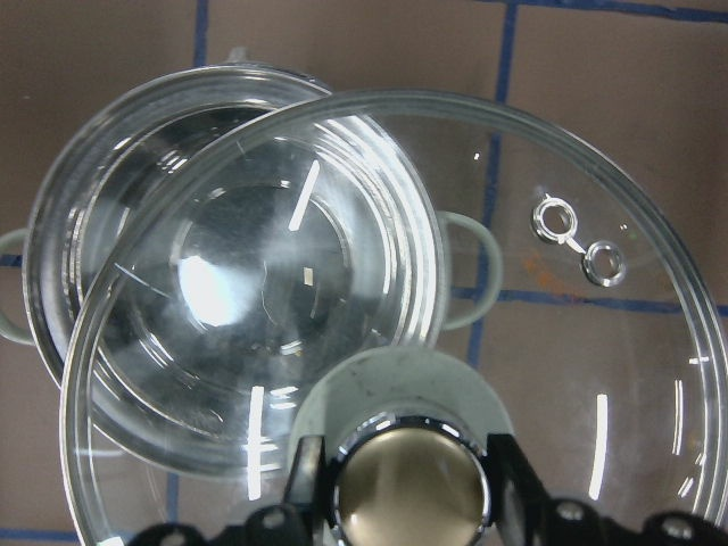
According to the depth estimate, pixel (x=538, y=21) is 415 mm from the camera.
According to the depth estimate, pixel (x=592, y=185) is 210 mm from the camera.
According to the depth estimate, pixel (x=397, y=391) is 156 mm from the camera.
